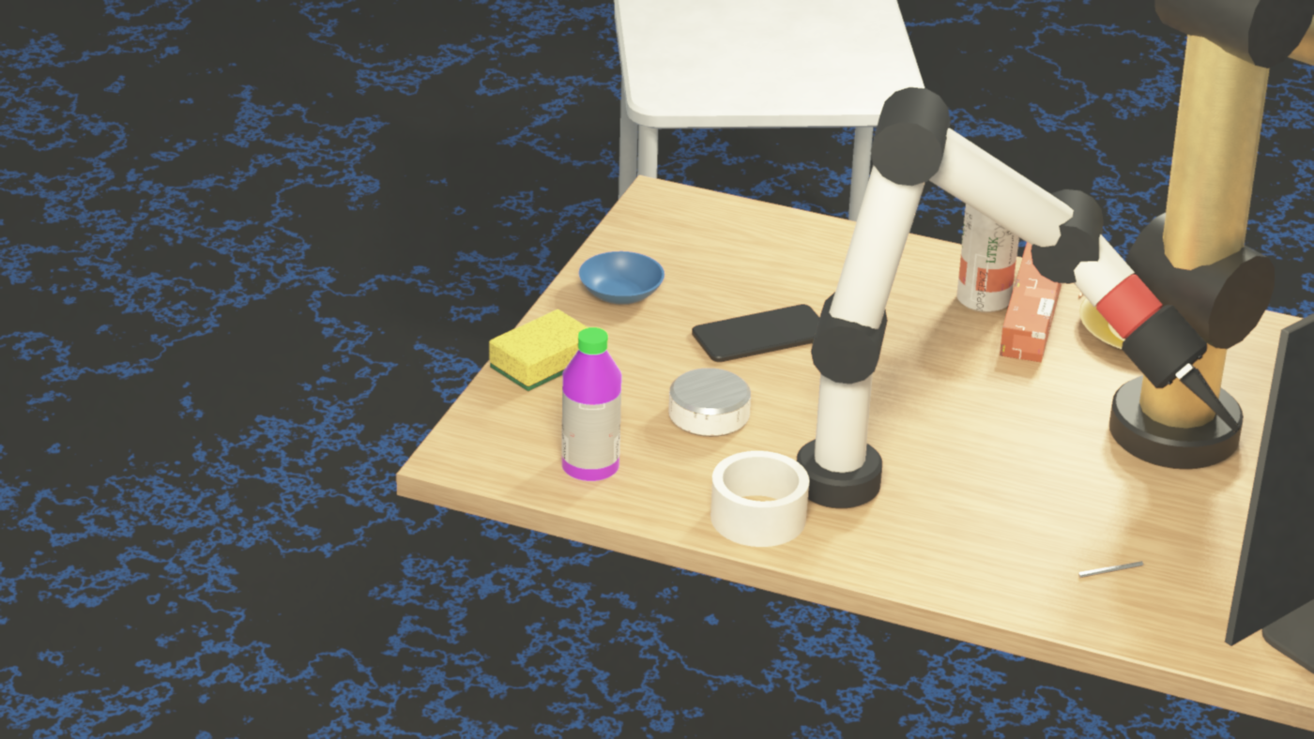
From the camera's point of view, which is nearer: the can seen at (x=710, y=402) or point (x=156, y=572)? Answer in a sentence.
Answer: The can seen at (x=710, y=402) is the nearer one.
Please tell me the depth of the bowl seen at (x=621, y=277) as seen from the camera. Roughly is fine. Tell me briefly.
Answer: Close to 314 cm.
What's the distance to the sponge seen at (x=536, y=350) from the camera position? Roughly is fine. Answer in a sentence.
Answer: It's 295 cm away.
